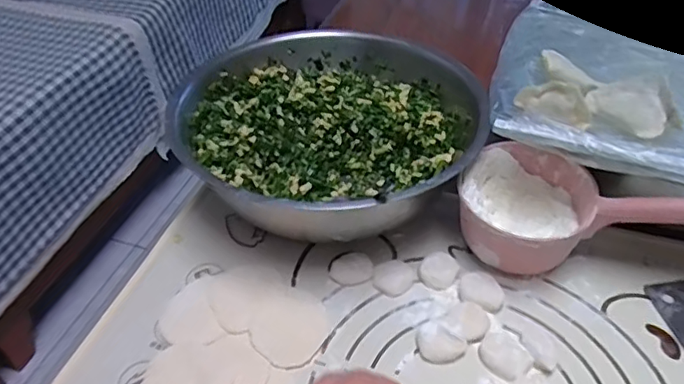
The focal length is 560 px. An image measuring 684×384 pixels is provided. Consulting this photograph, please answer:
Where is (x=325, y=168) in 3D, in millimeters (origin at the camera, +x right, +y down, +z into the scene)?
(-18, -25, 601)

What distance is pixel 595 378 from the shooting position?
0.43m

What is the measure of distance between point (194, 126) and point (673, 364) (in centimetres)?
47.7

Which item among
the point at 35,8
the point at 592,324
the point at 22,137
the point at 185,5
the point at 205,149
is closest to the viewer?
the point at 592,324

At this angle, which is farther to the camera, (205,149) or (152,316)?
(205,149)

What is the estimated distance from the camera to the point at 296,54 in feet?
2.18

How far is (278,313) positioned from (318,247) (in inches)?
3.13

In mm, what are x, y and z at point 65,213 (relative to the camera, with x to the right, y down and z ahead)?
(-492, 38, 995)

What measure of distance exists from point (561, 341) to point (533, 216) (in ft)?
0.39

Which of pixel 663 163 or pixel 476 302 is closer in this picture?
pixel 663 163

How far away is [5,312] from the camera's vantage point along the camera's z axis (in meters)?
0.92

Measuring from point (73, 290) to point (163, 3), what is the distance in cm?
61.9

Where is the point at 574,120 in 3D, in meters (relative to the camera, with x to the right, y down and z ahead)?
(0.190, -0.059, 0.458)

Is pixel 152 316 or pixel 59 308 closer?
pixel 152 316

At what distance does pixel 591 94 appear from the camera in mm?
479

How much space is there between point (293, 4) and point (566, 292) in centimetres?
147.9

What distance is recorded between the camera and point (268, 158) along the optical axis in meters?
0.59

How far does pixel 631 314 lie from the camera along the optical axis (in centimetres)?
47.5

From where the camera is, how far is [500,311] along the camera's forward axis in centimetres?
48.0

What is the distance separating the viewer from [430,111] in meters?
0.61

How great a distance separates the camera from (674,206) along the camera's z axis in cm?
44.0

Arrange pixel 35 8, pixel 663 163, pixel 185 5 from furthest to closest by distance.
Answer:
pixel 185 5 > pixel 35 8 > pixel 663 163

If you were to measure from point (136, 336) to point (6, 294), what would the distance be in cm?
57.9
